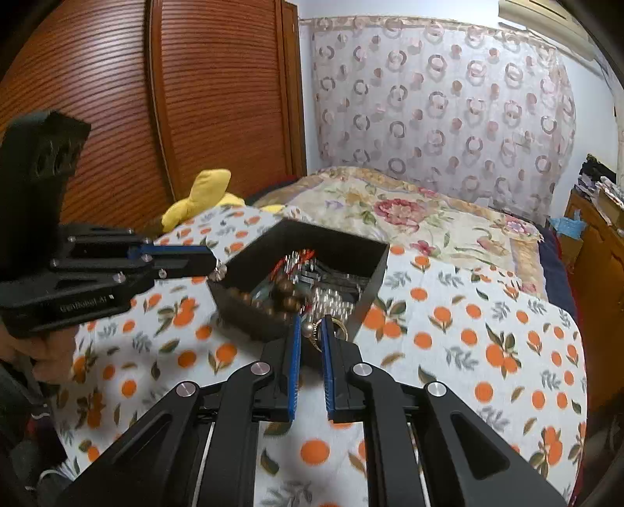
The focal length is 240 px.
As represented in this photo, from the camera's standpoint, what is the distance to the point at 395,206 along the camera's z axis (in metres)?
1.066

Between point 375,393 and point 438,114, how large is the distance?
203.2 centimetres

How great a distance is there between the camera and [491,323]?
0.667 ft

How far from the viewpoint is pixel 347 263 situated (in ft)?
0.861

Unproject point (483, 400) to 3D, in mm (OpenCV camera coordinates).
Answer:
(149, 119, 142)

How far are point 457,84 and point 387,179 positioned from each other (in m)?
1.081

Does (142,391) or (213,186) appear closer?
(142,391)

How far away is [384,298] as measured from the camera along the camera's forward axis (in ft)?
0.818

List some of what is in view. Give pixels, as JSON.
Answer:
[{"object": "pearl earring", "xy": [310, 330]}]

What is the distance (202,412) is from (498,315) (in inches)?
11.52

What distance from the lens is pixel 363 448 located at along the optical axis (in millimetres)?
133

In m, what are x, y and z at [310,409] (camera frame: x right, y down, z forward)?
(0.000, 0.114, 0.162)

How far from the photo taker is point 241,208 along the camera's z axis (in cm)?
44.9

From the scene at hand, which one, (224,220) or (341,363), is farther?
(224,220)

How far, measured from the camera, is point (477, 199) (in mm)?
1584

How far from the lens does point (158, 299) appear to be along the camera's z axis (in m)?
0.263

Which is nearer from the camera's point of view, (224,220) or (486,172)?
(224,220)

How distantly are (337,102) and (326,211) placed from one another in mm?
1453
